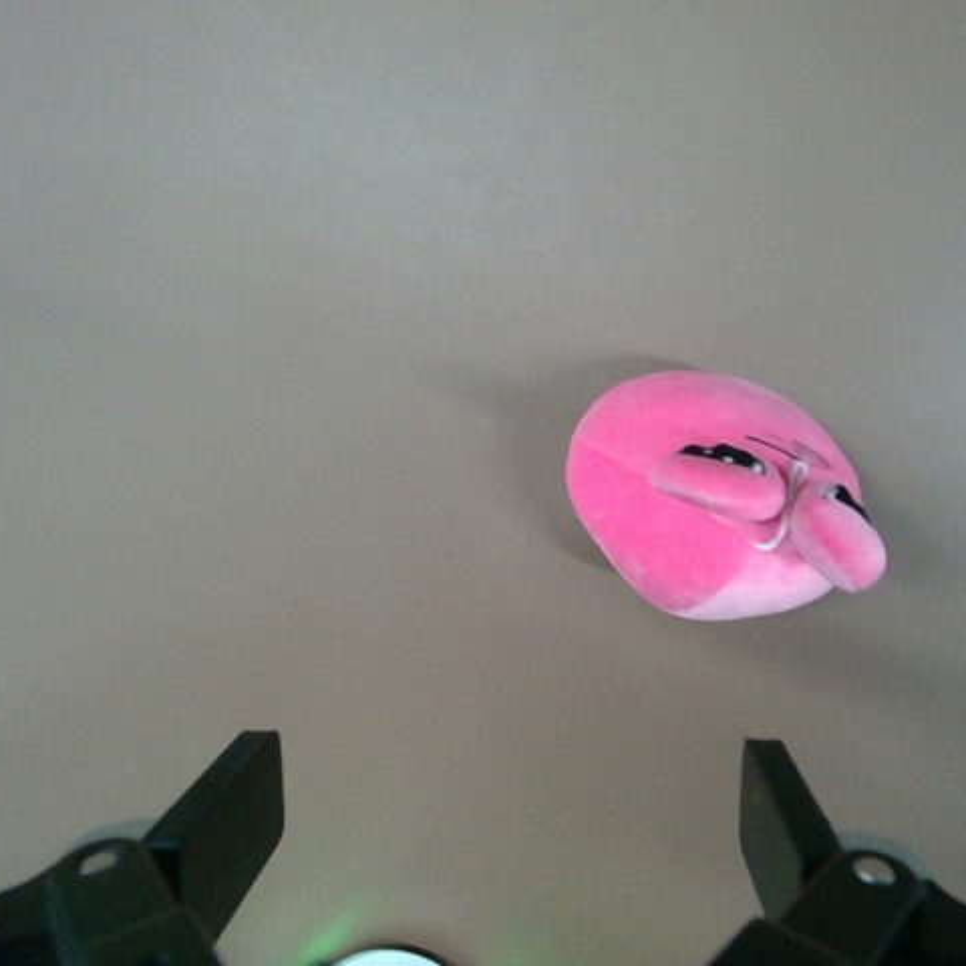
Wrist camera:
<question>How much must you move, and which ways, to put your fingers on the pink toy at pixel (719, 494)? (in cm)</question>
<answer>right: 8.3 centimeters / up: 4.4 centimeters / forward: 20.0 centimeters</answer>
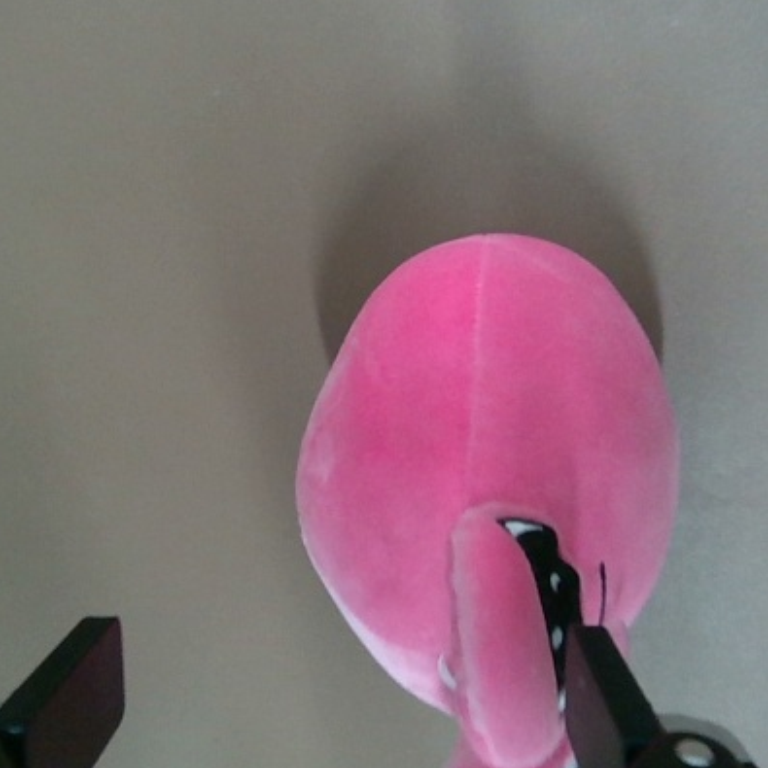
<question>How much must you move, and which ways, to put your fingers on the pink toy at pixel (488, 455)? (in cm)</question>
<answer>right: 3.7 centimeters / up: 3.9 centimeters / forward: 4.9 centimeters</answer>
